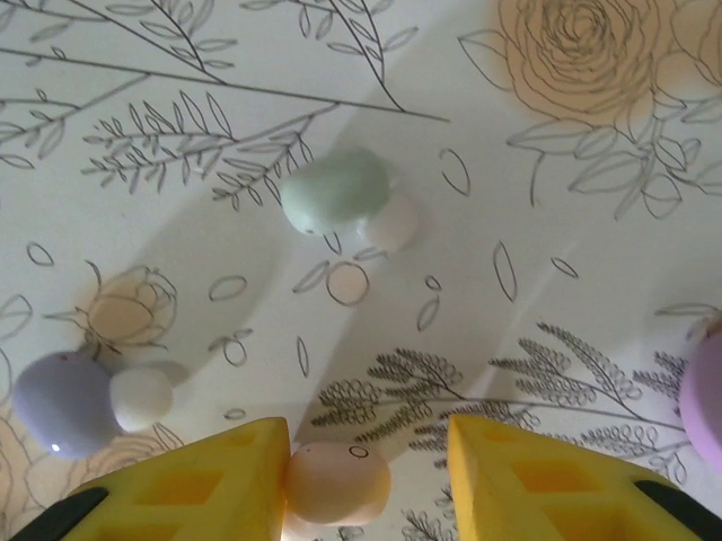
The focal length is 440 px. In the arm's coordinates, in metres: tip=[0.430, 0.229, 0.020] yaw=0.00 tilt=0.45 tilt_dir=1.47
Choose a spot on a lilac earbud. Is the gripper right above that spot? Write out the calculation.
Lilac earbud: at (59, 404)
Going straight down, the gripper lands at: (369, 436)
Offset right in the picture ≈ -0.058 m
Offset up in the picture ≈ 0.012 m
Picture right, in the arm's axes = (cos(yaw), sin(yaw)) = (cos(0.00), sin(0.00)) = (1.000, 0.000)
Picture up, in the arm's axes = (-sin(yaw), cos(yaw)) = (0.000, 1.000)
Move = offset right × picture right + offset up × picture up = -0.058 × (1.000, 0.000) + 0.012 × (0.000, 1.000) = (-0.058, 0.012) m
New position = tip + move = (0.430, 0.229) + (-0.058, 0.012) = (0.372, 0.241) m
Length of the move = √((-0.058)² + 0.012²) = 0.059 m
Lined up (within 0.02 m)? 0.059 ≥ 0.02, so no
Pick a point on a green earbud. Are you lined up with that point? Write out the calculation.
Green earbud: at (335, 192)
Going straight down, the gripper lands at: (369, 436)
Offset right in the picture ≈ -0.006 m
Offset up in the picture ≈ 0.052 m
Picture right, in the arm's axes = (cos(yaw), sin(yaw)) = (cos(0.00), sin(0.00)) = (1.000, 0.000)
Picture up, in the arm's axes = (-sin(yaw), cos(yaw)) = (0.000, 1.000)
Move = offset right × picture right + offset up × picture up = -0.006 × (1.000, 0.000) + 0.052 × (0.000, 1.000) = (-0.006, 0.052) m
New position = tip + move = (0.430, 0.229) + (-0.006, 0.052) = (0.424, 0.281) m
Length of the move = √((-0.006)² + 0.052²) = 0.052 m
Lined up (within 0.02 m)? 0.052 ≥ 0.02, so no
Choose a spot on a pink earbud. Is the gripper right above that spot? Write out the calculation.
Pink earbud: at (336, 482)
Going straight down, the gripper lands at: (369, 436)
Offset right in the picture ≈ -0.007 m
Offset up in the picture ≈ -0.007 m
Picture right, in the arm's axes = (cos(yaw), sin(yaw)) = (cos(0.00), sin(0.00)) = (1.000, 0.000)
Picture up, in the arm's axes = (-sin(yaw), cos(yaw)) = (0.000, 1.000)
Move = offset right × picture right + offset up × picture up = -0.007 × (1.000, 0.000) + (-0.007) × (0.000, 1.000) = (-0.007, -0.007) m
New position = tip + move = (0.430, 0.229) + (-0.007, -0.007) = (0.423, 0.222) m
Length of the move = √((-0.007)² + (-0.007)²) = 0.010 m
Lined up (within 0.02 m)? 0.010 < 0.02, so yes
